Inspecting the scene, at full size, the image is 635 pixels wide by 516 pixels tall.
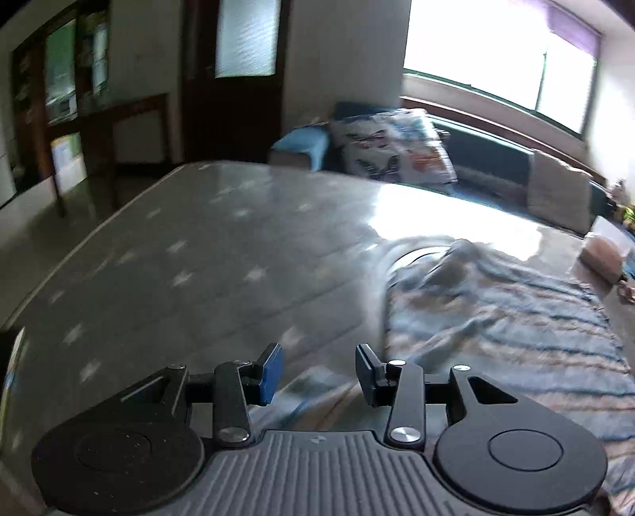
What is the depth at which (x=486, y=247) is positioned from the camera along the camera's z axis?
444mm

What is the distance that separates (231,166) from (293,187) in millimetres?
186

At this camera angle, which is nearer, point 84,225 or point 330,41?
point 330,41

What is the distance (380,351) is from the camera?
271mm

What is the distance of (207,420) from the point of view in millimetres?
194

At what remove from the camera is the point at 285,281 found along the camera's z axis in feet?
1.09

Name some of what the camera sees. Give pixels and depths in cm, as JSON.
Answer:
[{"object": "glossy grey table", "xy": [206, 258], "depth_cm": 35.4}, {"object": "dark door", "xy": [233, 76], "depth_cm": 184.5}]

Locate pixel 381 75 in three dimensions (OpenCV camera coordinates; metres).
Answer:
(0.406, -1.347, 1.584)

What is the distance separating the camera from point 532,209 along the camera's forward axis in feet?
5.27

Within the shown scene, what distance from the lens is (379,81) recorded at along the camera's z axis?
161.3cm

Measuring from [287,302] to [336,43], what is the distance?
195.9 cm

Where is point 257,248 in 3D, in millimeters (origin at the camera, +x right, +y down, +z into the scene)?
(-81, -40, 378)

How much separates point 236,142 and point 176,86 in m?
0.72

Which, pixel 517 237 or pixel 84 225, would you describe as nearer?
pixel 517 237

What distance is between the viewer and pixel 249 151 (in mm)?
2155

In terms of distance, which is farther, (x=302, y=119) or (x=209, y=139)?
(x=209, y=139)

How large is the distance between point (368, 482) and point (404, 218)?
0.48 m

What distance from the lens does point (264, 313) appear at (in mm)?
295
